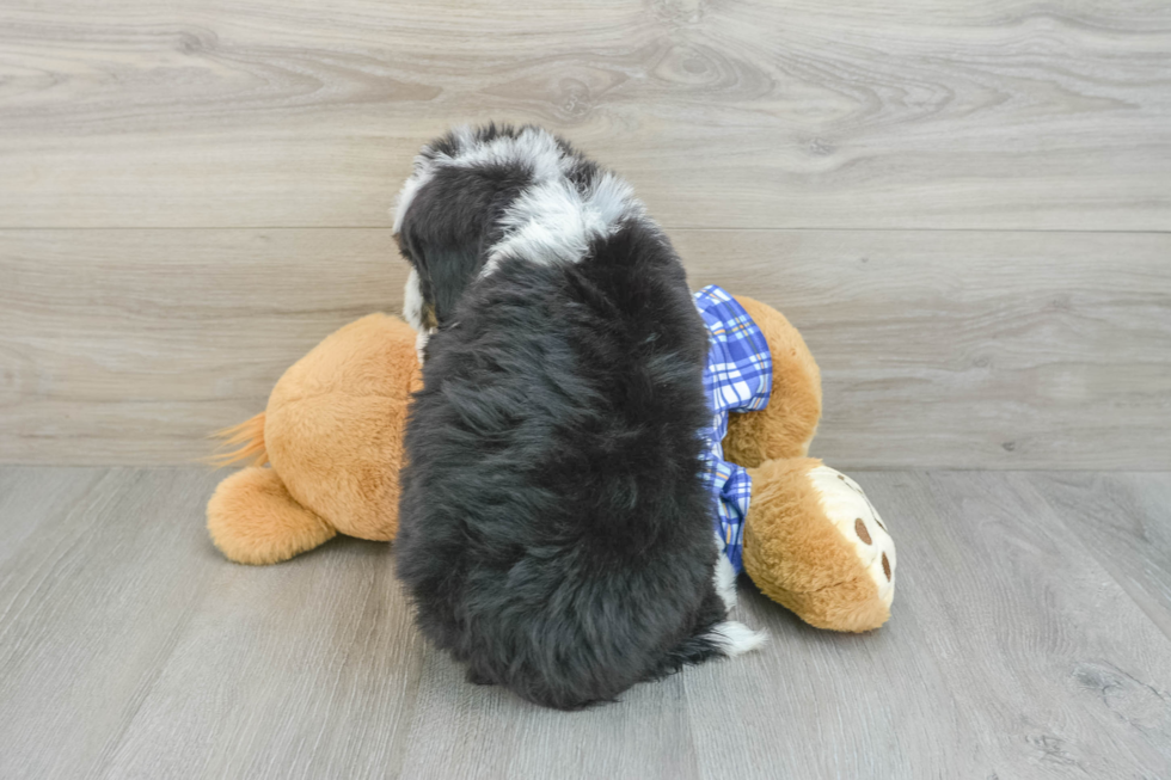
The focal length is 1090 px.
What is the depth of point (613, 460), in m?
0.519
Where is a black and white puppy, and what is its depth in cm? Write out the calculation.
Position in the image: (552, 427)
Edges: (509, 130), (595, 699)
Apparent size = √((595 - 509)² + (699 - 130)²) = 575 px
Physical size ≈ 28.3 cm
Depth = focal length · physical size / apparent size = 1090 · 28.3 / 575 = 53.6 cm
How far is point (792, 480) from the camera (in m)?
0.639
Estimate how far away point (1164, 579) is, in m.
0.697
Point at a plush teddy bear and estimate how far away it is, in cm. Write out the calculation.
Position in the image: (747, 474)
Edges: (226, 436), (866, 498)
Apparent size = √((866 - 226)² + (498 - 436)²) = 643 px
Physical size ≈ 40.5 cm
Depth = focal length · physical size / apparent size = 1090 · 40.5 / 643 = 68.7 cm
